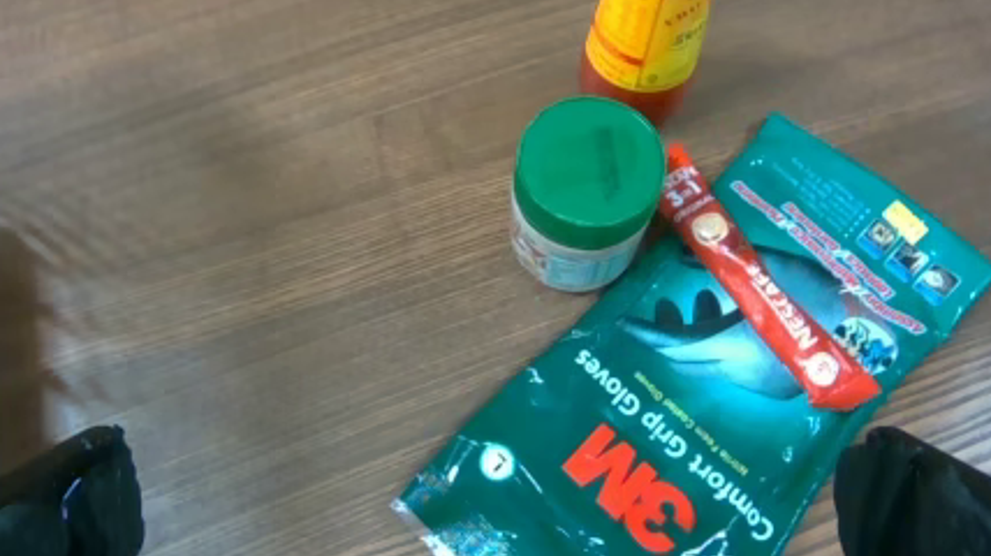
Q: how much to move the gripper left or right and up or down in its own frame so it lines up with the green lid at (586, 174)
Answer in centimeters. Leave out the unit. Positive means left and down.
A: [-3.8, 6.0]
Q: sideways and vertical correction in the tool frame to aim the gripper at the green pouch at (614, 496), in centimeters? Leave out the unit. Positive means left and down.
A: [-5.0, 18.7]
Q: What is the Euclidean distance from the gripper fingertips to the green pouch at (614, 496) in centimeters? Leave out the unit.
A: 25.5
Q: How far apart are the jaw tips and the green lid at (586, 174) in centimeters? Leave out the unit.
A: 23.6
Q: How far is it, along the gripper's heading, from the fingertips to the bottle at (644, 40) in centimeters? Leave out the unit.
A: 28.4
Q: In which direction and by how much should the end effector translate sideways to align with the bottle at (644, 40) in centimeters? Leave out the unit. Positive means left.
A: -6.9
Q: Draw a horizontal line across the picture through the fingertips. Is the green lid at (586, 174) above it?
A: yes
